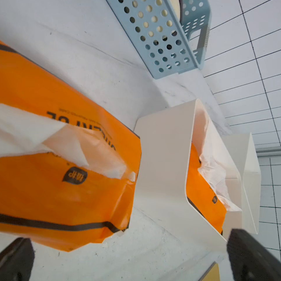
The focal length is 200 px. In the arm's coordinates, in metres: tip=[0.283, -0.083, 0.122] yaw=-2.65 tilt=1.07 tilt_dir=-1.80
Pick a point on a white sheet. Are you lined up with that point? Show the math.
White sheet: pixel (16, 135)
Where the gripper would land if lowered vertically: (72, 232)
Gap right in the picture ≈ -0.043 m
Gap up in the picture ≈ 0.047 m
Picture right, in the arm's axes = (cos(yaw), sin(yaw)) = (cos(-2.65), sin(-2.65)) = (-0.882, -0.472)
Picture up, in the arm's axes = (-sin(yaw), cos(yaw)) = (0.472, -0.882)
Move = gap right × picture right + gap up × picture up = -0.043 × (-0.882, -0.472) + 0.047 × (0.472, -0.882) = (0.060, -0.021) m
Goal = tip + move = (0.283, -0.083) + (0.060, -0.021) = (0.343, -0.104) m
Distance to move = √(0.060² + (-0.021)²) = 0.064 m
Lined up (within 0.02 m)? 0.064 ≥ 0.02, so no
